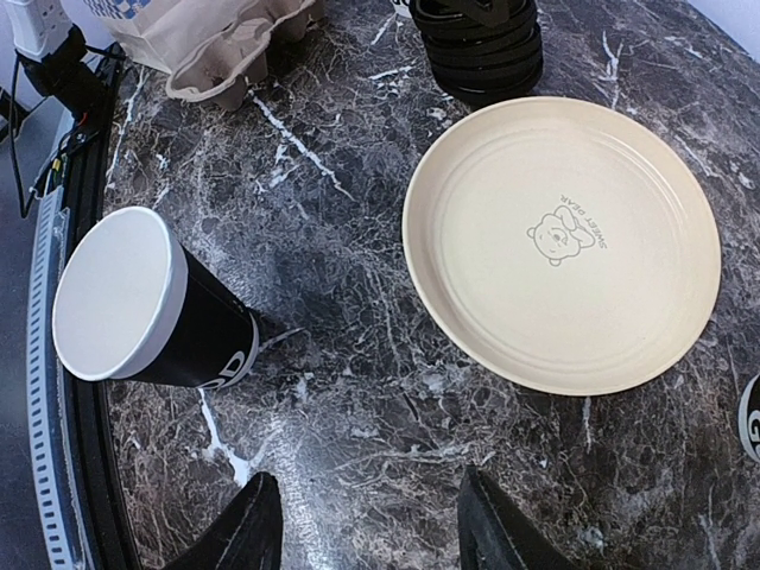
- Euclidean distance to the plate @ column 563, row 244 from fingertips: 19.7 cm.
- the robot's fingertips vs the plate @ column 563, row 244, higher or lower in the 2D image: Lower.
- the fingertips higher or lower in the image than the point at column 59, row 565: Higher.
